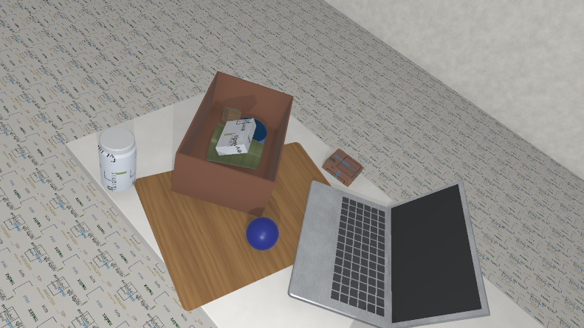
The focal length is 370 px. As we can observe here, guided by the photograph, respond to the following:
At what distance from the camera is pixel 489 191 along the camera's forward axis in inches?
98.34

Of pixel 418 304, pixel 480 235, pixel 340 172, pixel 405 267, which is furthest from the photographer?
pixel 480 235

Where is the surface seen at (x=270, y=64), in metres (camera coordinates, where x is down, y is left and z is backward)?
(-0.737, 0.160, -2.702)

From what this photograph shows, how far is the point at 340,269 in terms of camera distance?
2.513 ft

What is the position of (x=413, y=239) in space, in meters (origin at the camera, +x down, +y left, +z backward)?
(0.164, -0.261, -0.807)

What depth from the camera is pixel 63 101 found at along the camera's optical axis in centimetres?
187.6

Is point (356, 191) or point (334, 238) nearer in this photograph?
point (334, 238)

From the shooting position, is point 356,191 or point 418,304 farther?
point 356,191

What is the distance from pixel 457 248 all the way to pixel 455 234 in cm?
3.1

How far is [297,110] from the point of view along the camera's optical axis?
2431mm

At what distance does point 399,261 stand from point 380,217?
0.128 metres

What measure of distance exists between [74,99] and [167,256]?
1.611m

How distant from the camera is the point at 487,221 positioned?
2287 mm

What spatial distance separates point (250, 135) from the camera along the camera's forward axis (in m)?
0.779

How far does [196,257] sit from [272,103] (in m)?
0.438

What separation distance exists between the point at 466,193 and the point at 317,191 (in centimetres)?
185.6

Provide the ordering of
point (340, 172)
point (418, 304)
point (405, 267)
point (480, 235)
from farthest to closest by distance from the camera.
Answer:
point (480, 235), point (340, 172), point (405, 267), point (418, 304)

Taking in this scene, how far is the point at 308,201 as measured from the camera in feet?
2.823

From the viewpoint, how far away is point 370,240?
2.758ft

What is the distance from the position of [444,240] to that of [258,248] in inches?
14.62

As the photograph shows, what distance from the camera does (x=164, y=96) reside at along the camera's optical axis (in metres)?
2.133

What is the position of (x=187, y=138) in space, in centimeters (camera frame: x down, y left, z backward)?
(-5.2, 21.6, -75.6)
